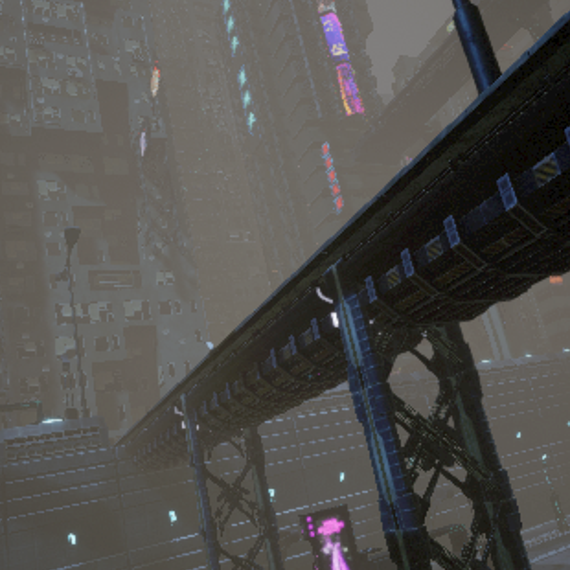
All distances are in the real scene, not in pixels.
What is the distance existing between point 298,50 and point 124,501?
56.7m

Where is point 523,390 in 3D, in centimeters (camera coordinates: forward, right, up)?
(5069, 2135, -951)

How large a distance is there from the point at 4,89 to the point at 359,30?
45212mm

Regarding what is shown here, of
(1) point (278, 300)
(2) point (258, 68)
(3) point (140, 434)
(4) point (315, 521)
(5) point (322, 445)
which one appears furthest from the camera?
(2) point (258, 68)

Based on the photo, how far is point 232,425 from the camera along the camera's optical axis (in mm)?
22338

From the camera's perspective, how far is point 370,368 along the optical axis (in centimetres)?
1251

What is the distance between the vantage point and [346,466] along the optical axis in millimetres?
41254

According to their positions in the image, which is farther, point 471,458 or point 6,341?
point 6,341

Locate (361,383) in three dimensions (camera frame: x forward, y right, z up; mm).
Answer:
(12901, 1742, -2220)

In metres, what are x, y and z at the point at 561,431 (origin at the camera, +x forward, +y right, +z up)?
(51.04, 25.16, -13.30)

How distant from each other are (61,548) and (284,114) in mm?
55148

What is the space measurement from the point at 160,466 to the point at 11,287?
26184 millimetres

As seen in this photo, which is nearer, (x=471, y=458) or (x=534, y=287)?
(x=471, y=458)

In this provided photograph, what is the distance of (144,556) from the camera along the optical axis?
111 feet

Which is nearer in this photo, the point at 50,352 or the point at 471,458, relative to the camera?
the point at 471,458

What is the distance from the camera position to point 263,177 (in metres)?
75.9

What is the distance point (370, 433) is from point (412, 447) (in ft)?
4.01

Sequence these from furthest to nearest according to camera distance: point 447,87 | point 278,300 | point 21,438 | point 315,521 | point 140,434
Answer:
1. point 447,87
2. point 21,438
3. point 140,434
4. point 315,521
5. point 278,300

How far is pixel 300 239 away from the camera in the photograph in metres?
66.8

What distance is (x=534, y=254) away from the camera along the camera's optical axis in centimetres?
998

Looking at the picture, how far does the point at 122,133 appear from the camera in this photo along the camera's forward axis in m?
61.1

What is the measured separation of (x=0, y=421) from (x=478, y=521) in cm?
4147

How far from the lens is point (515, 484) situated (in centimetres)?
4640
